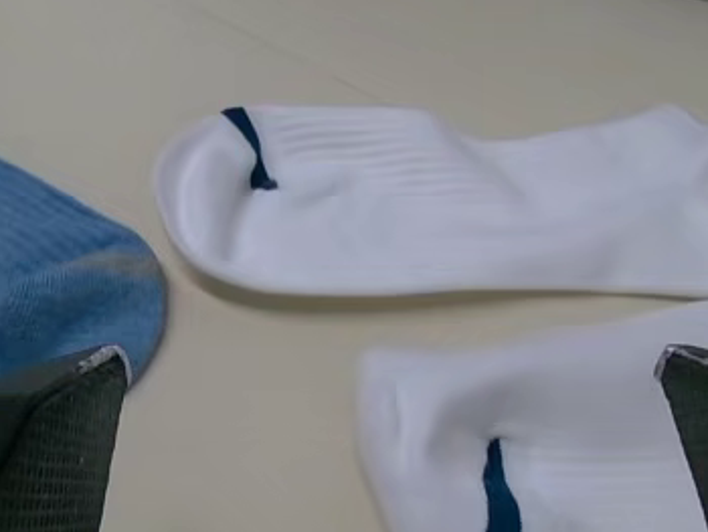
- Can you tell if the spot at pixel 322,448 is more than 0.075m away from the camera?
- Yes.
- Say the depth of the spot at pixel 464,308.
- 0.218m.
- Can you tell how far the spot at pixel 100,176 is from the camera?
- 0.244m.
- What depth would a depth sensor at the camera report for the spot at pixel 686,280?
- 0.236m.
- camera distance: the spot at pixel 328,312 less than the spot at pixel 508,429?
- No.
